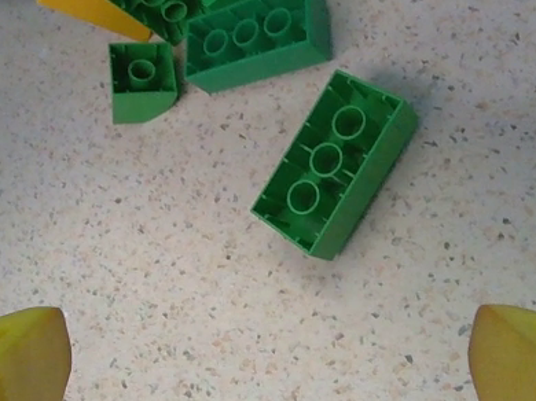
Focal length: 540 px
(1) Determine the axial distance between the fingertips and the green lego at (358, 129). I need it in centimeters. Roughly is fine.
Solution: 12 cm in the pointing direction.
(2) How far left or right of the fingertips is the green lego at (358, 129), in centimeters? Roughly is fine.
Solution: Roughly 4 cm right.
